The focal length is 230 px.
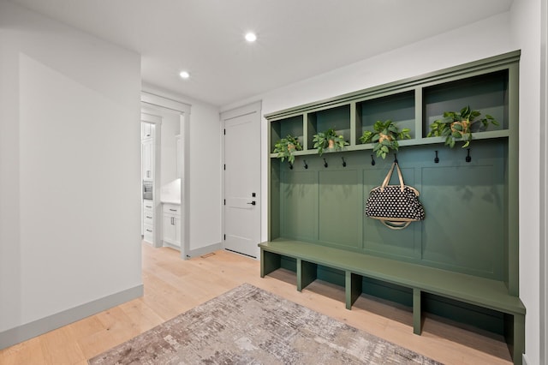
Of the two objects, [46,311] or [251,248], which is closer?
[46,311]

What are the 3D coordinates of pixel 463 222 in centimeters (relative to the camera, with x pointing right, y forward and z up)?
(175, 214, -37)

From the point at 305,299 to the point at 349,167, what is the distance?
1.61 m

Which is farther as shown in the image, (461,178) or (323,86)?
(323,86)

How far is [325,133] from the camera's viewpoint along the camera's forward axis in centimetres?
275

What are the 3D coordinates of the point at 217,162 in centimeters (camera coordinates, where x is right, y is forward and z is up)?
(-106, 440, 38)

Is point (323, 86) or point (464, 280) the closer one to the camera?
point (464, 280)

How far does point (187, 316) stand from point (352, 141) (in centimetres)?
246

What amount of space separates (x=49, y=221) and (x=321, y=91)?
3230mm

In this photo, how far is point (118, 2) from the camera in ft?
6.06

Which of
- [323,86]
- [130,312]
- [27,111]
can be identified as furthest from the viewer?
[323,86]

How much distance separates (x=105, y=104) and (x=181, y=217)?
216 cm

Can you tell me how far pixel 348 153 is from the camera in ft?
9.21

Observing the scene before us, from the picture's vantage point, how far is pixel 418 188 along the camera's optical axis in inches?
92.6

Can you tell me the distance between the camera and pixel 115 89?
95.7 inches

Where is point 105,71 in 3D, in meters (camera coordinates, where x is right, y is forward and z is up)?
(-1.72, 2.37, 1.13)

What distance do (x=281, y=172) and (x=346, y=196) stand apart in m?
1.07

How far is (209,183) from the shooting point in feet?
14.0

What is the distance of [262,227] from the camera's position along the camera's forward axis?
3787mm

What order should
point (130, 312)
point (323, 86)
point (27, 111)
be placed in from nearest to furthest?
point (27, 111) → point (130, 312) → point (323, 86)

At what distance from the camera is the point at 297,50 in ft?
8.30

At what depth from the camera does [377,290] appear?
2596mm

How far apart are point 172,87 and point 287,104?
1755 mm
